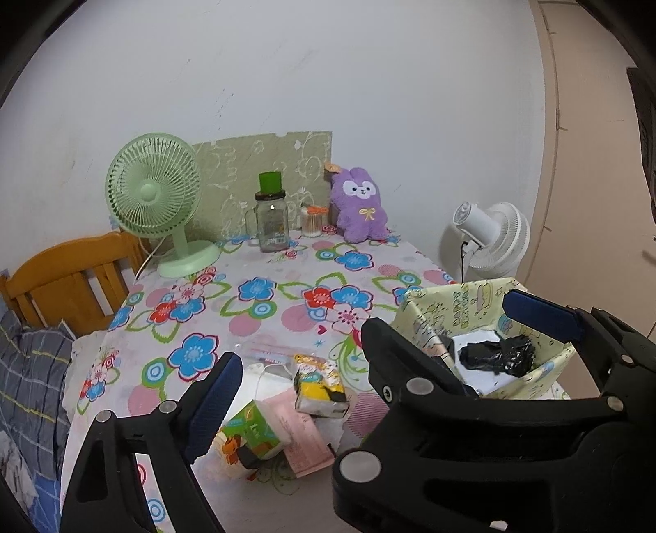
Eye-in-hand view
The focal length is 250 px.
depth of the spot at pixel 544,223
Tell me briefly.
Answer: Close to 87.3 centimetres.
depth of the spot at pixel 191,286
Tell me briefly.
Answer: Close to 46.8 centimetres.
depth of the spot at pixel 425,250
Tell me briefly.
Answer: Close to 90.6 centimetres.
depth of the spot at pixel 228,130
Tell me briefly.
Answer: Close to 55.2 centimetres.
depth of the spot at pixel 336,320
Tell me briefly.
Answer: Close to 37.8 centimetres.
